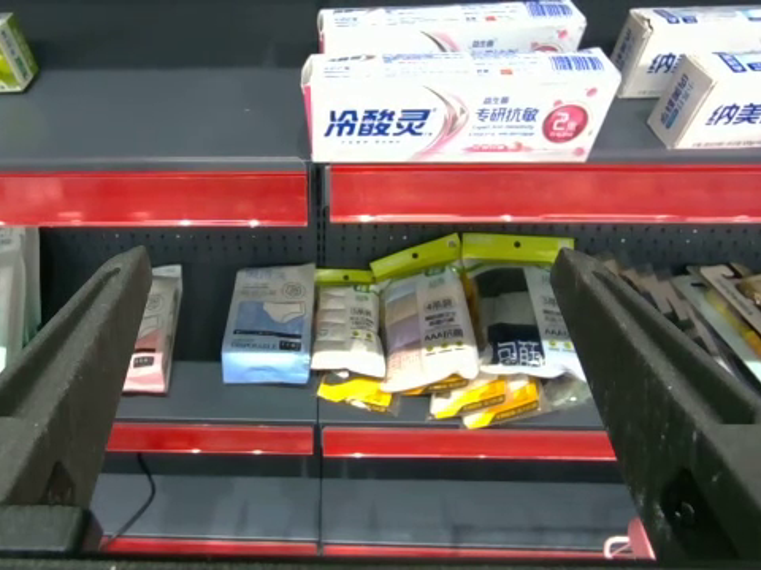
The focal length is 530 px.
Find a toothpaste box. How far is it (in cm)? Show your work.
Pixel: (411, 108)
Edge pixels: (309, 111), (610, 104)
Span in pixels = √((610 − 309)² + (111 − 104)²) = 301 px
True span ≈ 18.7 cm
Depth = focal length × true span ÷ span in pixels = 530 × 18.7 ÷ 301 = 32.9 cm
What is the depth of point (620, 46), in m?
0.41
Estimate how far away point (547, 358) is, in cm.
62.9
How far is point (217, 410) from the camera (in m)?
0.70
